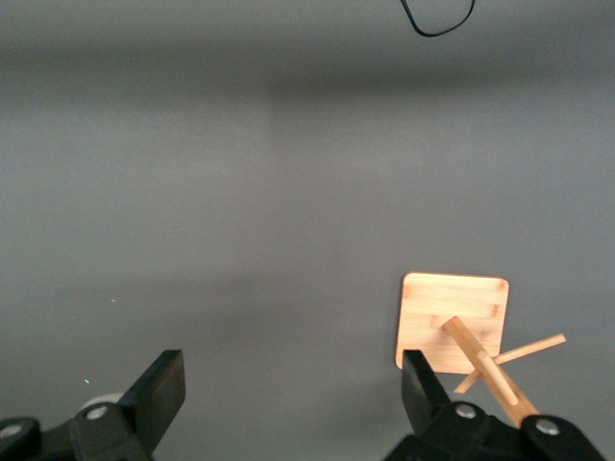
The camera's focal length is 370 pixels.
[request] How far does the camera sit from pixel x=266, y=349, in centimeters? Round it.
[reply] 61 centimeters.
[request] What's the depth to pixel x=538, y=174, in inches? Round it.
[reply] 22 inches from the camera.
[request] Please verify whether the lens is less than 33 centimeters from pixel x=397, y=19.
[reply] nope
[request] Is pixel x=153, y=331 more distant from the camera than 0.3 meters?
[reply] yep
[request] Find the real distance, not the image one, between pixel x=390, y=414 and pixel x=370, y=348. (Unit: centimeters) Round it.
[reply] Looks like 12 centimeters.
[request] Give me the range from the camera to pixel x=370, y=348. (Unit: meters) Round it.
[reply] Its depth is about 0.60 meters.
